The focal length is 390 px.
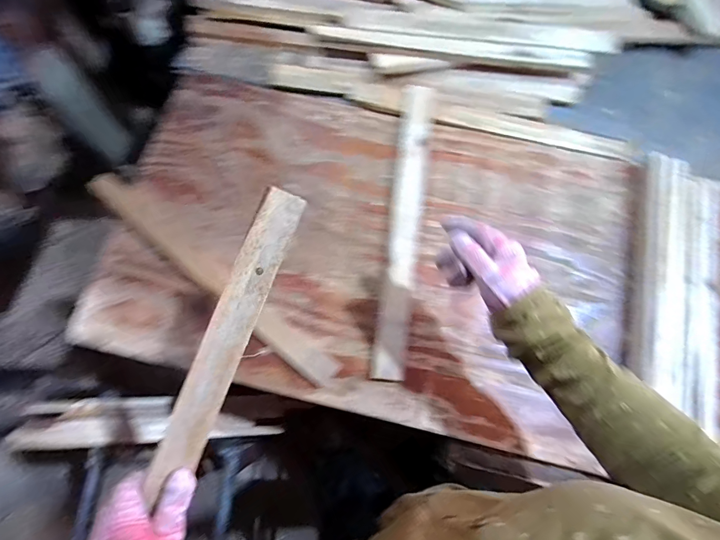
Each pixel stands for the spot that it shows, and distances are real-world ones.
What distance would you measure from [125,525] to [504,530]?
1.019ft

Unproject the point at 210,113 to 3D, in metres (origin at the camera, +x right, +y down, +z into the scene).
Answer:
(-0.267, -0.280, 0.688)

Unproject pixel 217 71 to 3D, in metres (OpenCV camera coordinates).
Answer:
(-0.277, -0.388, 0.753)

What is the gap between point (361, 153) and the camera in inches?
26.19

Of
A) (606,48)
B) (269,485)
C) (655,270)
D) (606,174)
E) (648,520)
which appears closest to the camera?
(648,520)

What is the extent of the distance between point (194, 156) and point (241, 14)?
0.302 metres

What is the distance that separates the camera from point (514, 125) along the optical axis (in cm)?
69.1

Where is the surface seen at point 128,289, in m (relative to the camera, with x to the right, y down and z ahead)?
(-0.353, 0.029, 0.589)

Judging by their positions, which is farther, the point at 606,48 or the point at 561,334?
the point at 606,48

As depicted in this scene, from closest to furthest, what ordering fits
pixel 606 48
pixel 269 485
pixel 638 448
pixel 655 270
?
pixel 638 448
pixel 655 270
pixel 606 48
pixel 269 485

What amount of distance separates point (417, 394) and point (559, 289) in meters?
0.280

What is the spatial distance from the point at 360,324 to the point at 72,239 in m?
1.318

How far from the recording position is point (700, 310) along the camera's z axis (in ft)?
1.822

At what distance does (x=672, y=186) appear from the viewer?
60.9 centimetres

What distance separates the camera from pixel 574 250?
0.615 metres

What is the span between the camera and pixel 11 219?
2.679ft

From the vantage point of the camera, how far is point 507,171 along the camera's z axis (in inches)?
26.16

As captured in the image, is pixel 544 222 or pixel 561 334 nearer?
pixel 561 334

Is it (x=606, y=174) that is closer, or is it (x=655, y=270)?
(x=655, y=270)

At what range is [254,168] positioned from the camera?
2.178 feet

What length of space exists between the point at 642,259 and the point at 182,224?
72.3 centimetres

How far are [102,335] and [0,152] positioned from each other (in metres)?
0.503

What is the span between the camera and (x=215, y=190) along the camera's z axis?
2.130 ft
